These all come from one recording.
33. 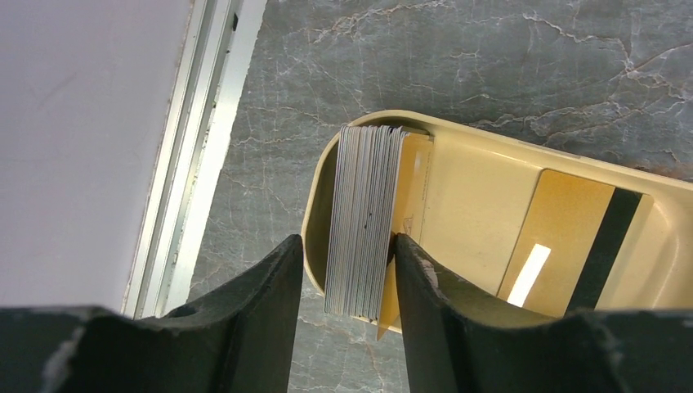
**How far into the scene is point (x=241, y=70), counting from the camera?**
It's roughly 8.4 inches from the lens.

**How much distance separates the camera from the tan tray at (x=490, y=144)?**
Looks like 7.2 inches.

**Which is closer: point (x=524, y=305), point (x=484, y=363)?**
Point (x=484, y=363) is closest.

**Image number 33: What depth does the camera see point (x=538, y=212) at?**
Close to 7.3 inches.

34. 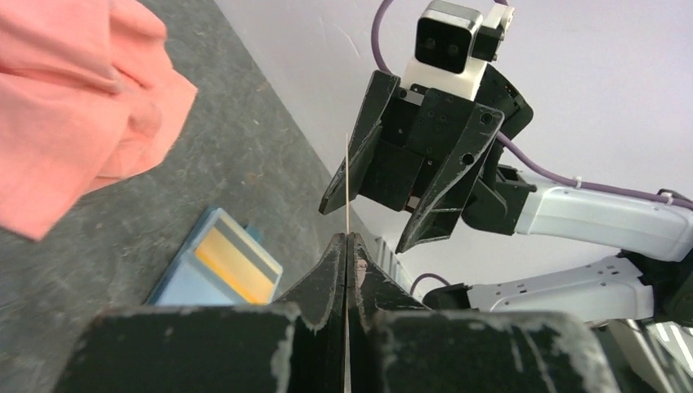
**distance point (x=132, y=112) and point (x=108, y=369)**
The distance is about 11.8 inches.

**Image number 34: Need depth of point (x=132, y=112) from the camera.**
Close to 10.9 inches.

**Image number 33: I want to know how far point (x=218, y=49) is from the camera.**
8.9 inches.

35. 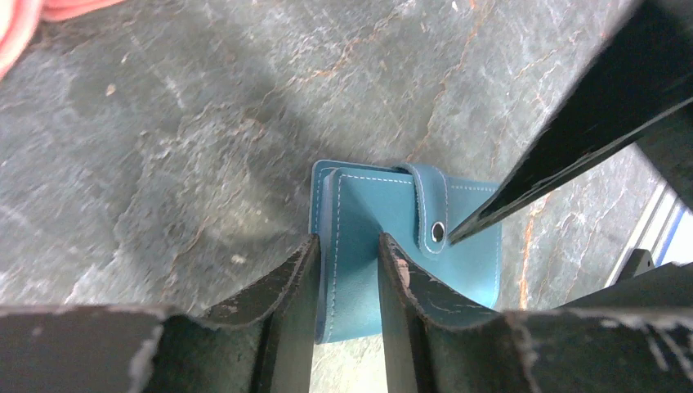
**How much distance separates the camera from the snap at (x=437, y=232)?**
I'd estimate 6.3 inches.

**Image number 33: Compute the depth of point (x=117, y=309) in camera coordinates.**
12.0 inches from the camera.

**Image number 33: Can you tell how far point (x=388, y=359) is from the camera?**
8.7 inches or so.

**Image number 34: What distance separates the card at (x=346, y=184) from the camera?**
That's 9.3 inches.

